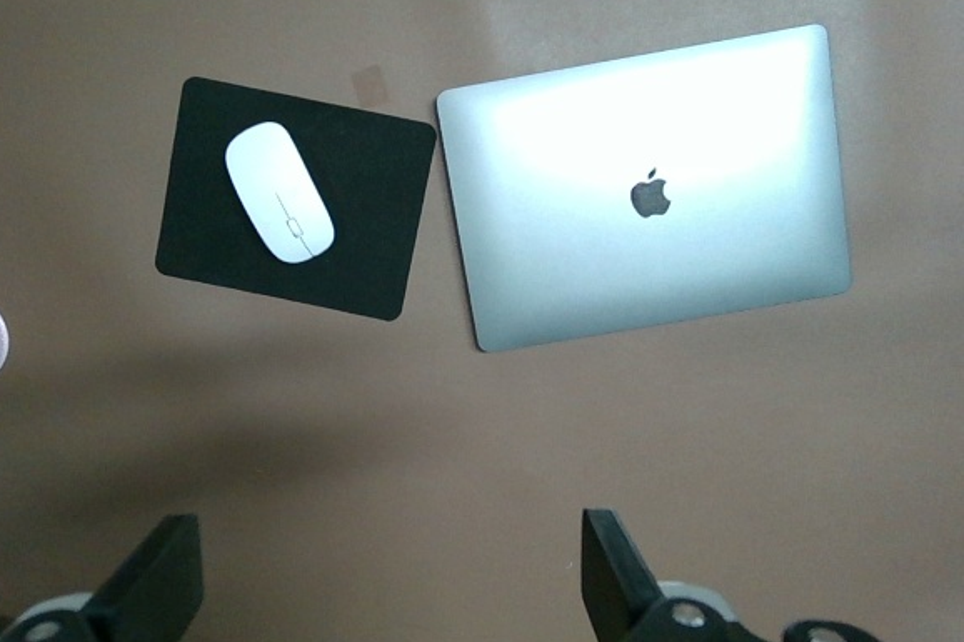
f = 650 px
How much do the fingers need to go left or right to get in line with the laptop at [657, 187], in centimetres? About 18.5 cm right, I think.
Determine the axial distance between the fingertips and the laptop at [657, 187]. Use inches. 14.0 in from the fingertips.
